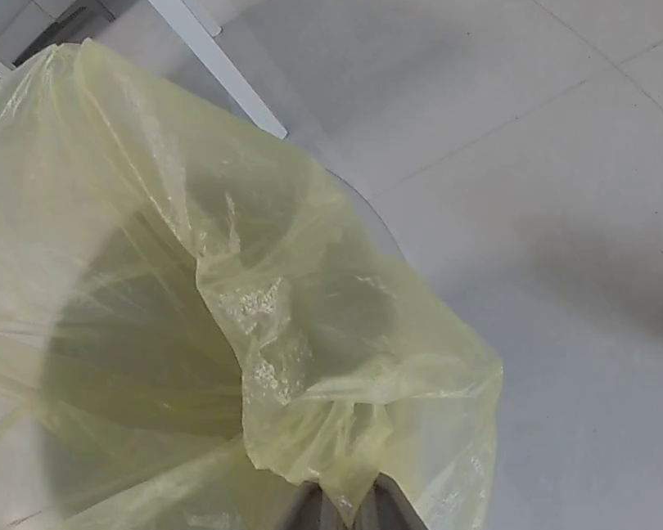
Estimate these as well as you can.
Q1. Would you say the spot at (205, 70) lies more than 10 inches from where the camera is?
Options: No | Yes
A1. Yes

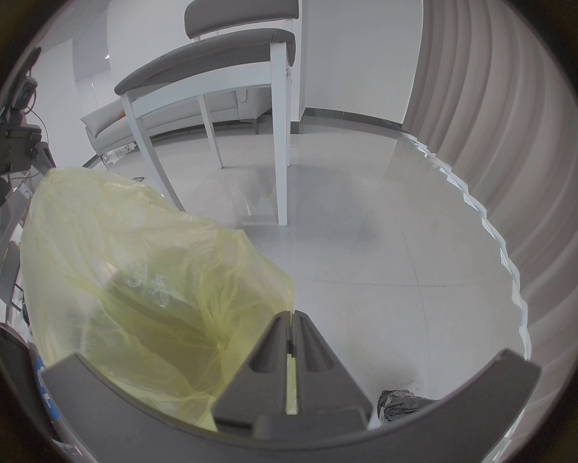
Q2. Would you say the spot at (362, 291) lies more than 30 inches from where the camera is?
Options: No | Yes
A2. No

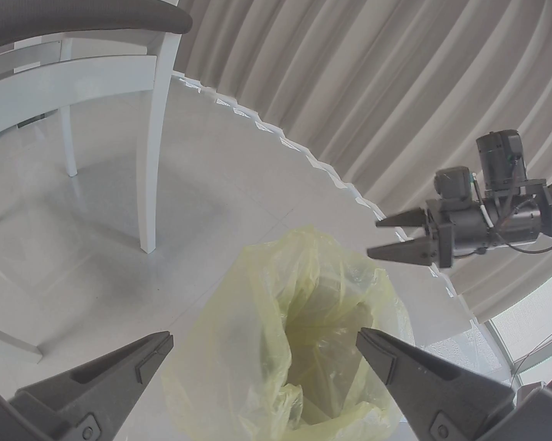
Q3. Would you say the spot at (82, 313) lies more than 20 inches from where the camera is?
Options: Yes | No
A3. No

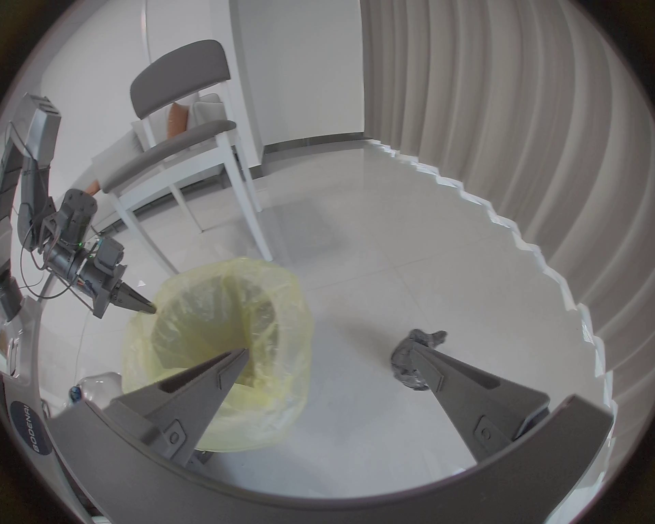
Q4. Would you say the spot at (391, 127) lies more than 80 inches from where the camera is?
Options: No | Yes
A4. No

